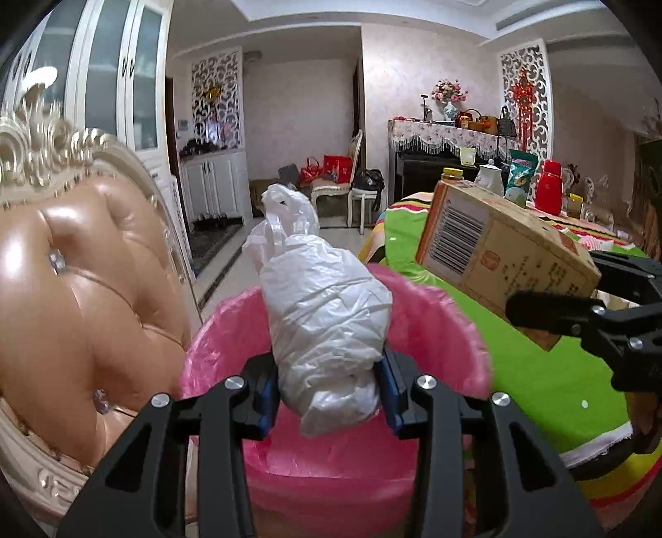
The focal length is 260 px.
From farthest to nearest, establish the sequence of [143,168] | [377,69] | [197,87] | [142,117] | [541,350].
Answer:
[197,87], [377,69], [142,117], [143,168], [541,350]

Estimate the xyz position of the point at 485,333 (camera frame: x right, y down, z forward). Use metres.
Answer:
(0.170, 0.067, 0.238)

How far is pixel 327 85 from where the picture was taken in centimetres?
308.1

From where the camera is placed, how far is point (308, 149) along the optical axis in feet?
11.87

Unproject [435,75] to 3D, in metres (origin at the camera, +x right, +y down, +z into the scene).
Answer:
(1.198, -2.251, 2.093)

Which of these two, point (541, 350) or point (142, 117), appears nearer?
point (541, 350)

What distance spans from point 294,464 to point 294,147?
13.351 feet

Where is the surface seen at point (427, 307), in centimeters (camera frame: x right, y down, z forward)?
(9.2, 3.3, 22.8)

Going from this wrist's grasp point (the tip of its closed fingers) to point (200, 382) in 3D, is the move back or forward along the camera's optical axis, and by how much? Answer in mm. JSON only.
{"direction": "forward", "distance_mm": 25}

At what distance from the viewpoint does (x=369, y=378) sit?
0.09 meters

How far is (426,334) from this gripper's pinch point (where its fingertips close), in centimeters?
14.2

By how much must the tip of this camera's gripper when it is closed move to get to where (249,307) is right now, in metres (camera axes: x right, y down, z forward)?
(-0.077, -0.002, 0.102)

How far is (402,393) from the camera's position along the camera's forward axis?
0.236 ft

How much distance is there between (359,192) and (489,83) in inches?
90.55

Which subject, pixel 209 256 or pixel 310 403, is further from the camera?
pixel 209 256

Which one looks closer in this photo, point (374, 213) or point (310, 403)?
point (310, 403)

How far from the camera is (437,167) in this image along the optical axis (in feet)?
7.06

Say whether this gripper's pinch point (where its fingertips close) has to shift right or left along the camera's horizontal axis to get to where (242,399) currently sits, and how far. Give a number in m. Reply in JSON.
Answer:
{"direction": "left", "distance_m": 0.027}

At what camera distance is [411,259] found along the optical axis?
0.39m

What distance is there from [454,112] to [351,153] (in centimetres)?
132.7

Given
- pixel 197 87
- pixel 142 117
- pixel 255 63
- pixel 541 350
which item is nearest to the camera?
pixel 541 350

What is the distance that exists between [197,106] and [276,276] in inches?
145.66

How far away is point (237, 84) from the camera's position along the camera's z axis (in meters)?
2.42

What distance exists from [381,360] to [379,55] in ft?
10.38

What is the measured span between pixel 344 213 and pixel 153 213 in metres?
2.89

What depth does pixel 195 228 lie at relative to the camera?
3.01 m

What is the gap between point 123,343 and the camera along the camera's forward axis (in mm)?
176
